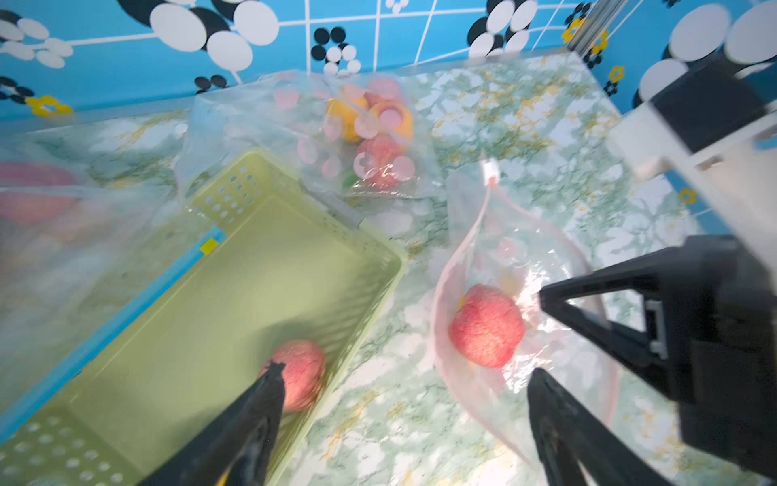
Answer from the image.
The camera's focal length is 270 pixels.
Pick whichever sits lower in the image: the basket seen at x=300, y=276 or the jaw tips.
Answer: the jaw tips
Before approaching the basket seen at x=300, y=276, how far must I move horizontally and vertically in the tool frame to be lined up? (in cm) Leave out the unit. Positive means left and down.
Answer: [12.5, 11.4]
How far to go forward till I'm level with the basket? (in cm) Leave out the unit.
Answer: 21.6
